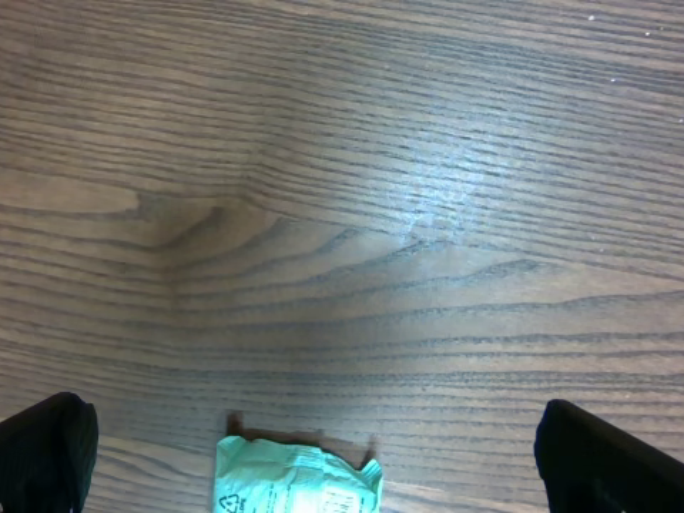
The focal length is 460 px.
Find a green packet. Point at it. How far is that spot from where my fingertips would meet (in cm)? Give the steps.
Where the fingertips would meet: at (304, 421), depth ≈ 9.5 cm
Green packet: at (277, 478), depth ≈ 20.9 cm
Ahead = object depth - fingertip depth = 20.9 - 9.5 = 11.4 cm
Right of the fingertips ≈ -1.4 cm
Down from the fingertips ≈ 6.7 cm
Distance = √(ahead² + right² + down²) = √(11.4² + (-1.4)² + 6.7²) = 13.3 cm
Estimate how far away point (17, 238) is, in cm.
22.0
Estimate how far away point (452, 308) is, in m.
0.216
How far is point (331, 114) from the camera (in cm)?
20.8
